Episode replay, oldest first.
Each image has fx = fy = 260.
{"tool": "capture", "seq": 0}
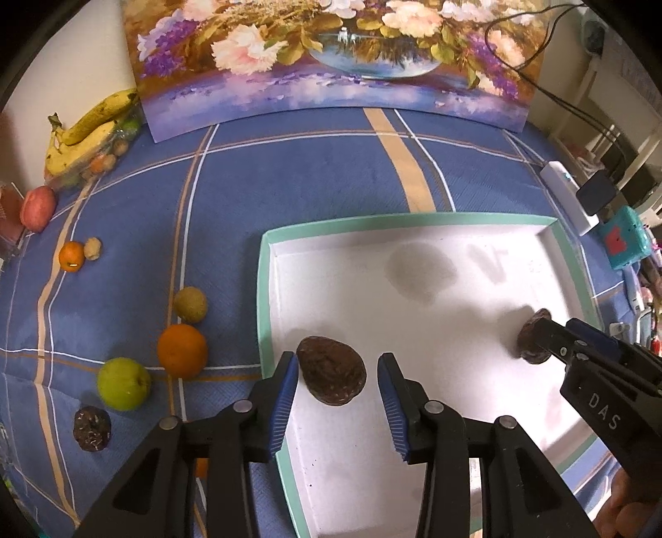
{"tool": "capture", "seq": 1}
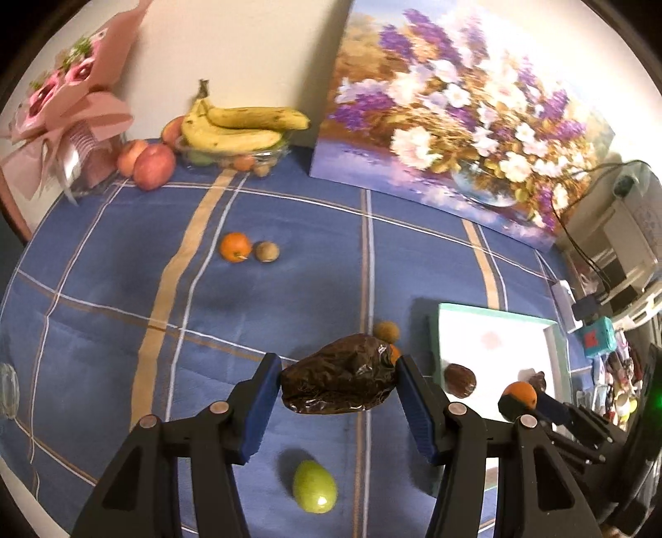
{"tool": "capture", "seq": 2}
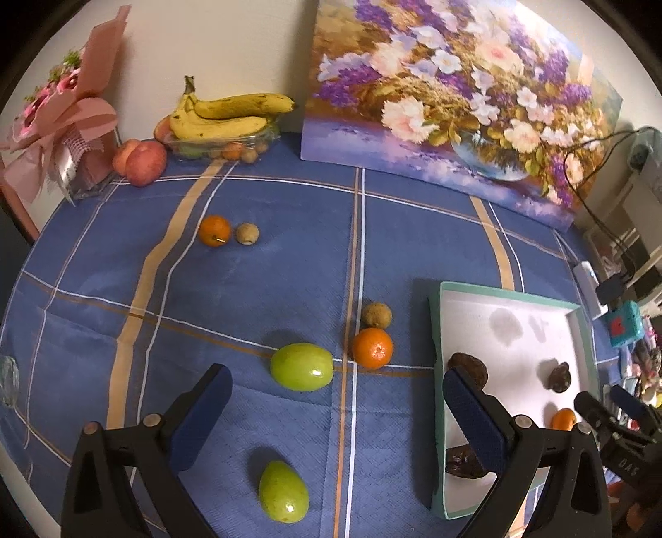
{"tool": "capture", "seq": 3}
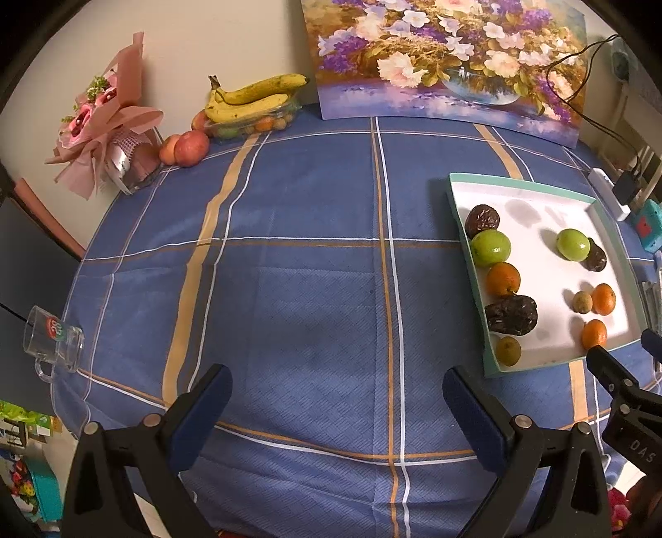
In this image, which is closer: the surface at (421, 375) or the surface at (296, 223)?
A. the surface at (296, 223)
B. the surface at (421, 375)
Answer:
B
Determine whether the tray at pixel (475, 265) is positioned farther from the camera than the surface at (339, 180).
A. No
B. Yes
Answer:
A
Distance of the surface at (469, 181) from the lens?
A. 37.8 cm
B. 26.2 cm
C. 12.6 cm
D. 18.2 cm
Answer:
B
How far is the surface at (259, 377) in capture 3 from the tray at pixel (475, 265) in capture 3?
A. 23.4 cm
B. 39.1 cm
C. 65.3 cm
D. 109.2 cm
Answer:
A
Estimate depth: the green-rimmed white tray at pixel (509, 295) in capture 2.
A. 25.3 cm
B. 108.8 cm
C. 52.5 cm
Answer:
A
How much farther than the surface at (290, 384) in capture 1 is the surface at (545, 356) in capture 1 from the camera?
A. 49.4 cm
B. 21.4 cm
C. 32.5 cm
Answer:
B
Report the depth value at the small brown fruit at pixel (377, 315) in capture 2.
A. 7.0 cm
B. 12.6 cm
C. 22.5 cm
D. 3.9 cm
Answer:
C
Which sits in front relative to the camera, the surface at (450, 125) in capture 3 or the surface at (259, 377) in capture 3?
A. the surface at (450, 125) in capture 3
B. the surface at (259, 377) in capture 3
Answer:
B
